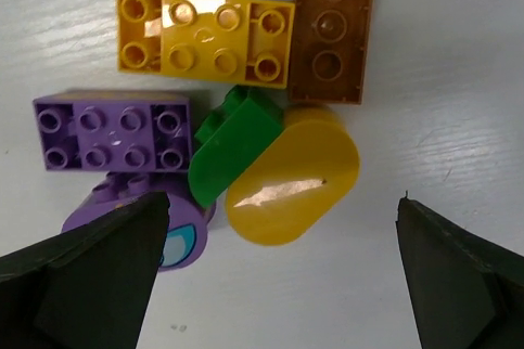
1. How big is the gap between the gripper tips and the purple brick at [93, 130], in mm?
84
